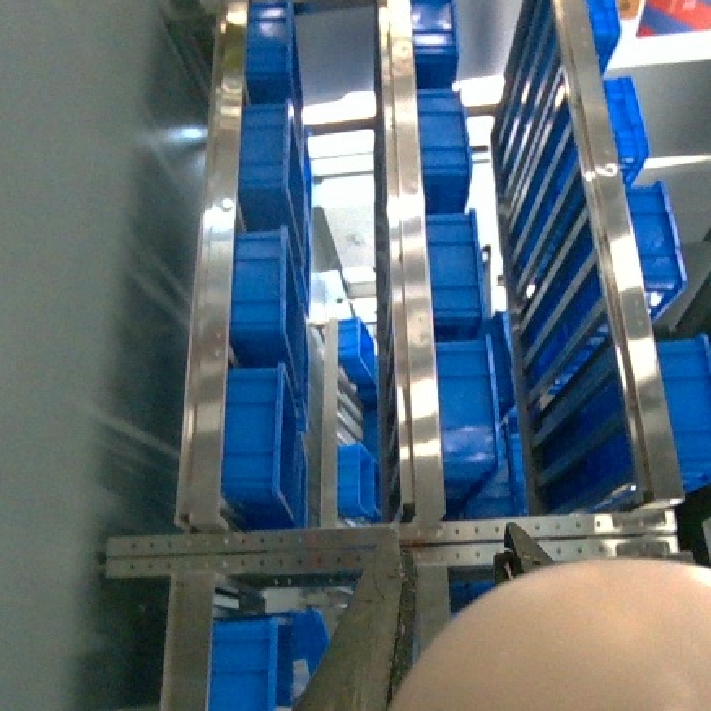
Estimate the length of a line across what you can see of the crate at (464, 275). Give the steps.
Physical size ≈ 14.3 cm
Endpoints: (432, 278), (483, 274)
Size in the image = √((483 − 432)² + (278 − 274)²) = 51 px
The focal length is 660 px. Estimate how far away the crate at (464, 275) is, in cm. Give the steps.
Depth = focal length × physical size / size in the image = 660 × 14.3 / 51 = 185.1 cm
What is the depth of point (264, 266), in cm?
186.2
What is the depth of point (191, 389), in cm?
168.7
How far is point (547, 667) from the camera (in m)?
0.068
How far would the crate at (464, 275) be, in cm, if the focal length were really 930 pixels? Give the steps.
Depth = focal length × physical size / size in the image = 930 × 14.3 / 51 = 260.8 cm
